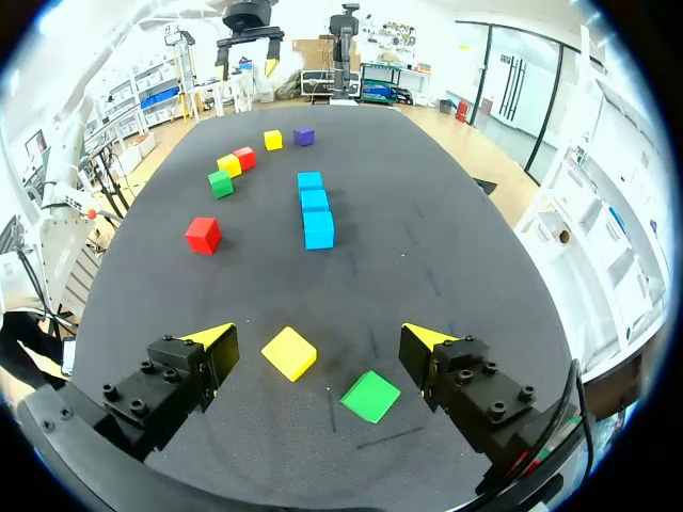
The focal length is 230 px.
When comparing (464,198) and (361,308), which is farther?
(464,198)

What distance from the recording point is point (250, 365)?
0.547 ft

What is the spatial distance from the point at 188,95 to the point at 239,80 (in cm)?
217.8

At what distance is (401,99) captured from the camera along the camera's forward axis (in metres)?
3.405

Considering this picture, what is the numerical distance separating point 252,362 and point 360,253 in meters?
0.157

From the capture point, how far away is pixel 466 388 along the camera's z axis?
1.93 inches

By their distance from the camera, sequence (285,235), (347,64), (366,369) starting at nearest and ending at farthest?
(366,369), (285,235), (347,64)

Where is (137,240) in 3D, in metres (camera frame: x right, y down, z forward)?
(-0.290, -0.013, 0.252)

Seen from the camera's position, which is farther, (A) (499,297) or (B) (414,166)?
(B) (414,166)

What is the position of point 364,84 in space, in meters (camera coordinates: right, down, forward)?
(0.634, -2.833, 3.105)

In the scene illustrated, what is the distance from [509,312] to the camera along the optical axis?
19.4cm

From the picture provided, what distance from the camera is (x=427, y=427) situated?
130mm

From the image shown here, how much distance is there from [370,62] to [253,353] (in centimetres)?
459.8

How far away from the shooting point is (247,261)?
0.775 feet

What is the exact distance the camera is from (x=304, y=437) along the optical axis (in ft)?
0.422

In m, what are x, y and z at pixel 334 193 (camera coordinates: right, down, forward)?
(0.010, -0.079, 0.315)

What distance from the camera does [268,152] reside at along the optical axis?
1.316ft

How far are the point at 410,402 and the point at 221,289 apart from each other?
0.209 meters

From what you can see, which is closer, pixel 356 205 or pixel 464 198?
pixel 356 205

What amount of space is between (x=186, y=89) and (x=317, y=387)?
454.3 centimetres

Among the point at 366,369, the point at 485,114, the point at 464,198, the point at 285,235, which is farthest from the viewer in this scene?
the point at 485,114

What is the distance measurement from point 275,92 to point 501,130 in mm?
4088

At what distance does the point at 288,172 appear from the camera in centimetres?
35.1
